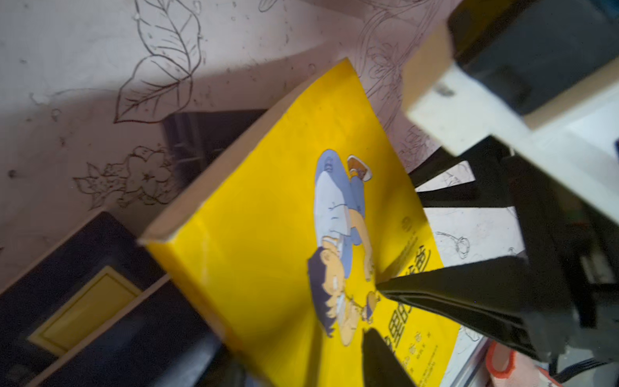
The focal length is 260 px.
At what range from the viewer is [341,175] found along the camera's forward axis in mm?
140

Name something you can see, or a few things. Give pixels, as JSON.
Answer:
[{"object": "cover", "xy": [252, 248]}]

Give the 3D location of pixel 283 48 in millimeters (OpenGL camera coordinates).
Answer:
(-16, 82, -159)

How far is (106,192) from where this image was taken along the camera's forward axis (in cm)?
11.7

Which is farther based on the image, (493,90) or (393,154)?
(393,154)

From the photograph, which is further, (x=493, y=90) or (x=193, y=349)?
(x=193, y=349)

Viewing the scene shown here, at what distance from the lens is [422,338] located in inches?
7.08

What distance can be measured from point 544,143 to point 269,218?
8.9 cm

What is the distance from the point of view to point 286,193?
105mm

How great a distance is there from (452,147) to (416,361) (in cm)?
14.4

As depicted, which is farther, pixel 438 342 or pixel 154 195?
pixel 438 342

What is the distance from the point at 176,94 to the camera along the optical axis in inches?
5.13

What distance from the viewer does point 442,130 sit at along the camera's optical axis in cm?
8.7

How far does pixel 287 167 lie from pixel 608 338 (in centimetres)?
13.4

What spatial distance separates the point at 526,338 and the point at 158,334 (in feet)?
0.527

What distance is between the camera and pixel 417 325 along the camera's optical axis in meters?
0.178

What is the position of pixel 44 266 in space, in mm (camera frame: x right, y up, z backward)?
(-92, -24, -90)

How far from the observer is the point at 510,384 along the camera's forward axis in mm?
264
